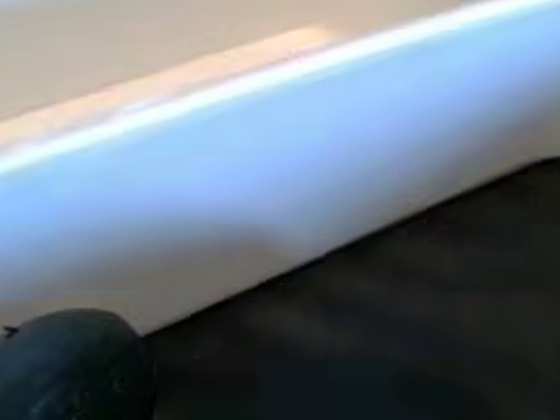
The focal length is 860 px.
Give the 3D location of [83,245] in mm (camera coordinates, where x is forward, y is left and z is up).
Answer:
(92, 21, -4)

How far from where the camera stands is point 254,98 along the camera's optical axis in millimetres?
96

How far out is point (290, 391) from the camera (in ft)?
0.36

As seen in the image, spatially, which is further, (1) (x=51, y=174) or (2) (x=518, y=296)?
(2) (x=518, y=296)

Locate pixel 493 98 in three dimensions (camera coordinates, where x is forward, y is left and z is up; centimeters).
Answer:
(12.1, -3.0, 1.6)

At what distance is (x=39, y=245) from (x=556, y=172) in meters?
0.09

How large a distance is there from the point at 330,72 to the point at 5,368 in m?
0.05

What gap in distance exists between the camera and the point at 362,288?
0.12 metres

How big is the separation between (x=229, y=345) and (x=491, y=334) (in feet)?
0.11

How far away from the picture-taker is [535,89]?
125 millimetres

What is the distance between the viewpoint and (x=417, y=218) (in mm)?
130

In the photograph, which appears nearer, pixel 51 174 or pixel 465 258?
pixel 51 174

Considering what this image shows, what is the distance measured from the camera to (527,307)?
0.392 ft

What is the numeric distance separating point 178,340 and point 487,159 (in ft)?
0.18

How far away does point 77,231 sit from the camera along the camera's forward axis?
91 millimetres

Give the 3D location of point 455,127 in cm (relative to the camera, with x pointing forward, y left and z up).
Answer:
(12.0, -2.5, 1.2)

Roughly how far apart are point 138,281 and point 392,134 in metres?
0.04

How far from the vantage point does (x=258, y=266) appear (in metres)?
0.11

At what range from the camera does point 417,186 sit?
124 millimetres
